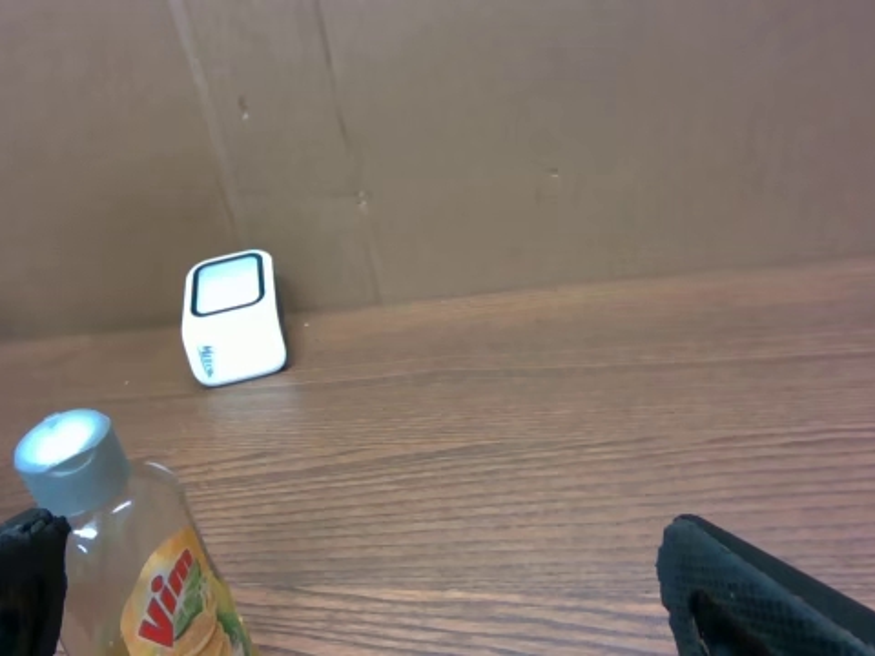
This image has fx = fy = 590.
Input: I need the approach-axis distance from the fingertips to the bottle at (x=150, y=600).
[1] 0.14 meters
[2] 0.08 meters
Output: 2
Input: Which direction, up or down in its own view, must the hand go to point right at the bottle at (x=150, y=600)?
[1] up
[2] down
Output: 2
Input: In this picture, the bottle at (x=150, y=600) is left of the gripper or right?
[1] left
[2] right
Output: 1
